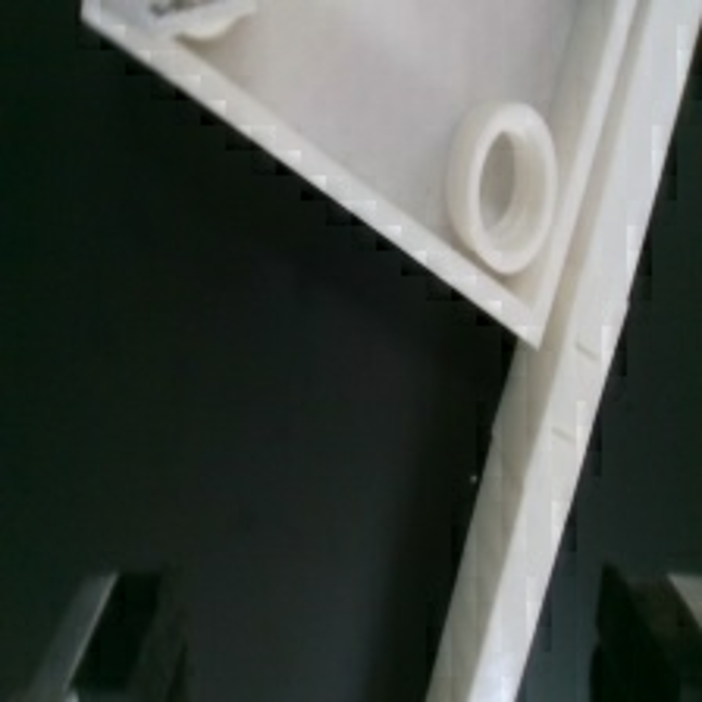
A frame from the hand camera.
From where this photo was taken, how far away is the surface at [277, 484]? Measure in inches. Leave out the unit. 8.2
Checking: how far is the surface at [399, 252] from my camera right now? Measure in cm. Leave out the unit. 20.1
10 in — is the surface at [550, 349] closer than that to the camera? yes
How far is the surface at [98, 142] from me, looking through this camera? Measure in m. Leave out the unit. 0.177
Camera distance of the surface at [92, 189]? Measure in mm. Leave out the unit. 179
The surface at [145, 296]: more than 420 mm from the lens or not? no
